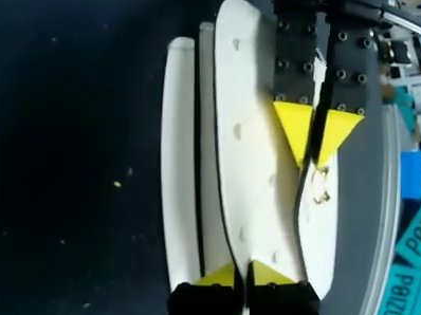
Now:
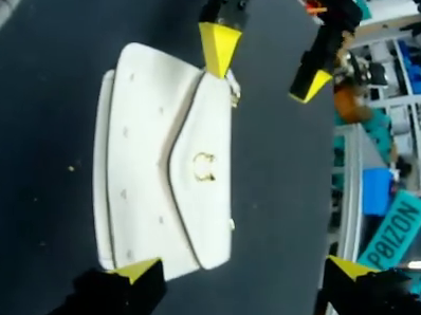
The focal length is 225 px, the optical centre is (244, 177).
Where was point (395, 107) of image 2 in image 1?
[416, 85]
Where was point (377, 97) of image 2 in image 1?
[398, 75]
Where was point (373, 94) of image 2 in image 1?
[394, 72]
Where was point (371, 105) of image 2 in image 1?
[393, 83]
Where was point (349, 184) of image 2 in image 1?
[387, 166]
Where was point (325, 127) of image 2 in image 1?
[375, 109]
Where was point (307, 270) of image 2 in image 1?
[363, 262]
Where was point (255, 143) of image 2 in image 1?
hidden
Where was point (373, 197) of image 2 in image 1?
[411, 180]
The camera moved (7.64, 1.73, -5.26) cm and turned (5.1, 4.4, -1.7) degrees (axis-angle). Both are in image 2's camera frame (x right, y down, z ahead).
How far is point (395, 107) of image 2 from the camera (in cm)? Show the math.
Match in image 1: (416, 85)
Lens distortion: too large to triangulate
Depth ≈ 226.2 cm
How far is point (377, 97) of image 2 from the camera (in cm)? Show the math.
Match in image 1: (398, 75)
Lens distortion: too large to triangulate
Depth ≈ 250.3 cm
